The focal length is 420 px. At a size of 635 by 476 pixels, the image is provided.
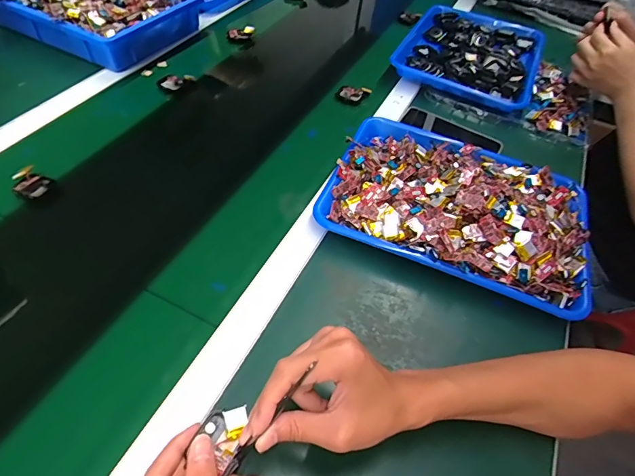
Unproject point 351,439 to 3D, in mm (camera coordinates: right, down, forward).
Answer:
(24, 144, 304)

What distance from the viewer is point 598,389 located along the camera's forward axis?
14.51 inches

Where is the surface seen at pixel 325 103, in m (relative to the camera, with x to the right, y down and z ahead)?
(0.014, -0.223, 0.703)

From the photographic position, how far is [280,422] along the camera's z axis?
0.31m

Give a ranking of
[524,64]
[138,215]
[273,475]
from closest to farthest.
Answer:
[273,475] → [524,64] → [138,215]

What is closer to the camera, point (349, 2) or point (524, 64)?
point (524, 64)

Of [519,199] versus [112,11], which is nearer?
[519,199]

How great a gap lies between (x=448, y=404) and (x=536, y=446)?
122 millimetres

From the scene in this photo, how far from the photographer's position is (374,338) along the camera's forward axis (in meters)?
0.45

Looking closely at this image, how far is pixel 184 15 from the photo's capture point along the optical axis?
0.78 metres

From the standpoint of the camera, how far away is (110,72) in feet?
2.31

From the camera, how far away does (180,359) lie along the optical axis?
1.376ft

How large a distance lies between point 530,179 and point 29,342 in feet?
3.21

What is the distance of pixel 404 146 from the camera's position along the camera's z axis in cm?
58.0

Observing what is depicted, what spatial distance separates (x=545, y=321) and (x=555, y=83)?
1.740 ft

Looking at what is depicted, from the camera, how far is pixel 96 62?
2.311 ft

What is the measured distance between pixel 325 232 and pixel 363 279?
71 mm

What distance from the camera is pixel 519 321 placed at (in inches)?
19.02

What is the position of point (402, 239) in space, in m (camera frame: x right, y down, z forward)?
(0.101, 0.001, 0.501)

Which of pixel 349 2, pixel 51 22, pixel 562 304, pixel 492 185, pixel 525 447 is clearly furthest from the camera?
pixel 349 2

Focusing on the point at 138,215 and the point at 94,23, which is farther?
the point at 138,215

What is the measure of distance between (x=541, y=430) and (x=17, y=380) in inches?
36.31

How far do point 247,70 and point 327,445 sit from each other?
967 millimetres
